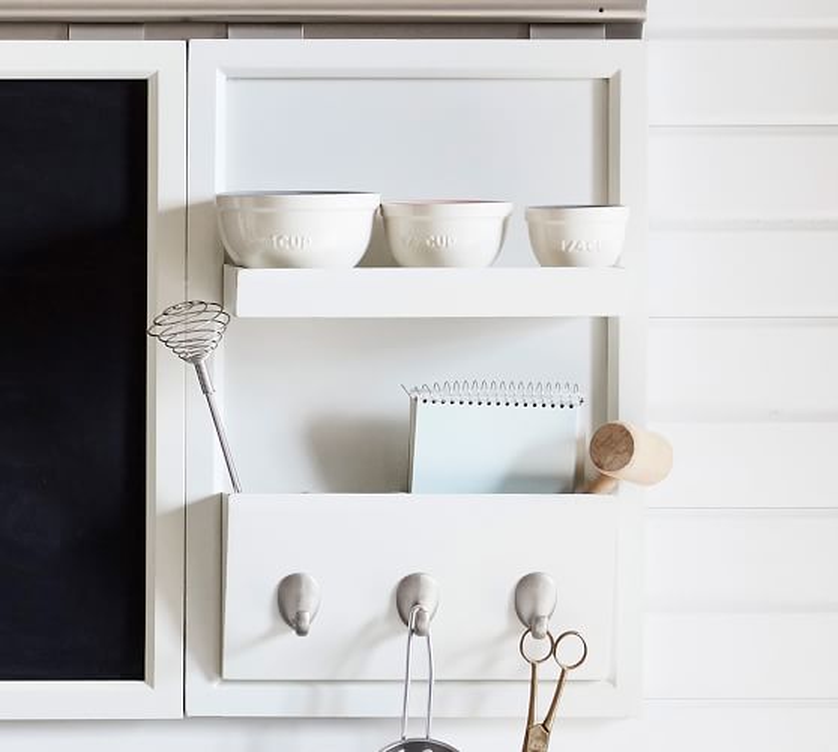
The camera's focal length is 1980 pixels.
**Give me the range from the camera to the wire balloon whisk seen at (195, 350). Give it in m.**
1.678

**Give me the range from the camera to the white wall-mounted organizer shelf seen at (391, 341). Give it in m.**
1.762

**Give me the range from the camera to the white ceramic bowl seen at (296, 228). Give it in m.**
1.620

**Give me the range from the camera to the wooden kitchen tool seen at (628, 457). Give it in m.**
1.677

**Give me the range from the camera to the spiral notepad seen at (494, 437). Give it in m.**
1.724

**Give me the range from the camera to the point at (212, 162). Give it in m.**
1.732

